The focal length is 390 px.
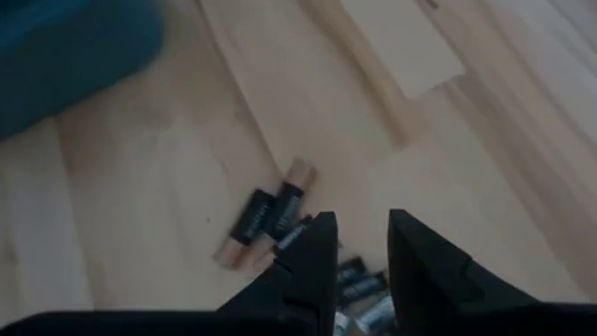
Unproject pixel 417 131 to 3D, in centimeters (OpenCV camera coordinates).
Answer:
(7.2, -2.2, 23.5)

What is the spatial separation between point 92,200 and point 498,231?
0.255 metres

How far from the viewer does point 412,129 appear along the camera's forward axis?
23.7cm

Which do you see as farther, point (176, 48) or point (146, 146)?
point (176, 48)

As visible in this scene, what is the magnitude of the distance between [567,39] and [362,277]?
0.633ft

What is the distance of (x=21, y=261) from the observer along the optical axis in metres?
0.267

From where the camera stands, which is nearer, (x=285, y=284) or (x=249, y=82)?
(x=285, y=284)

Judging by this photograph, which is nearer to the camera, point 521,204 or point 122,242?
point 521,204

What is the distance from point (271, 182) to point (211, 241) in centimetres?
5.1

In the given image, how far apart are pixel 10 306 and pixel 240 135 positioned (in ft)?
0.595

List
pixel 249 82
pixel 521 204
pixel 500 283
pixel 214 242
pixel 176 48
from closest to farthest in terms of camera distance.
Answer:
pixel 500 283
pixel 521 204
pixel 214 242
pixel 249 82
pixel 176 48

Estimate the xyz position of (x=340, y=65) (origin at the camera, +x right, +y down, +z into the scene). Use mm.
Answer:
(28, -69, 262)

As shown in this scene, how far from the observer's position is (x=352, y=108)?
0.250 metres

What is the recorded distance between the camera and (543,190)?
208 mm

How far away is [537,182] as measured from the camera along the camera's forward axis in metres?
0.210

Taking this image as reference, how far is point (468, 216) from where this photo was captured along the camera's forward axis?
0.698ft

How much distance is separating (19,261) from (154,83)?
0.149 metres

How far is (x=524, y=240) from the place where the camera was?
20.2 centimetres

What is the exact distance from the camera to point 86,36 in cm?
24.7

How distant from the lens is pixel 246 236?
226 mm

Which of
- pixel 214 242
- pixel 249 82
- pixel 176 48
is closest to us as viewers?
pixel 214 242

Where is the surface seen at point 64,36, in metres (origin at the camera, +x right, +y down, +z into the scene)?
(-0.141, -0.079, 0.240)
